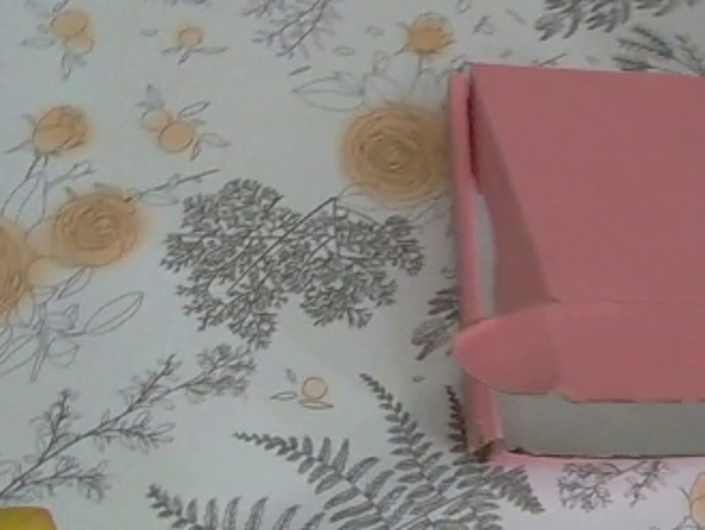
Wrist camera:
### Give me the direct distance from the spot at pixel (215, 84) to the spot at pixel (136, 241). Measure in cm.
6.6 centimeters.

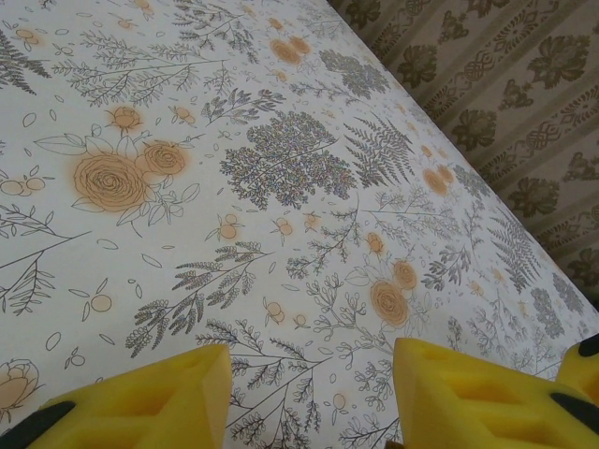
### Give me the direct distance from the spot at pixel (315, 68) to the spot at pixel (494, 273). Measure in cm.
32.0 centimeters.

